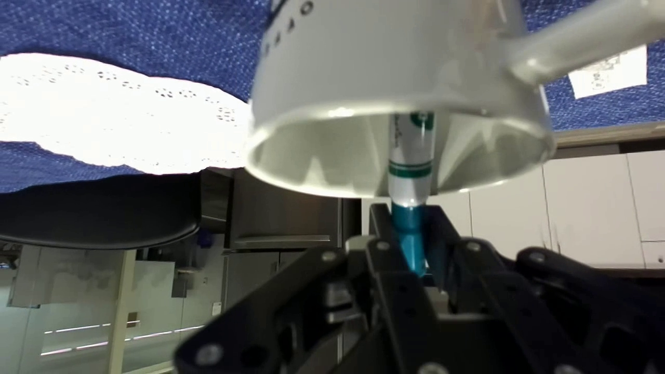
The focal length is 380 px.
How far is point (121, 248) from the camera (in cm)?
78.2
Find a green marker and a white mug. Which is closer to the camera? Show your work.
Green marker: at (410, 194), depth ≈ 14.2 cm
White mug: at (363, 62), depth ≈ 8.4 cm
Compare the depths: 8.4 < 14.2
Closer: white mug
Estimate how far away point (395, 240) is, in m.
0.13
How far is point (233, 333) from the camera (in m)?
0.09
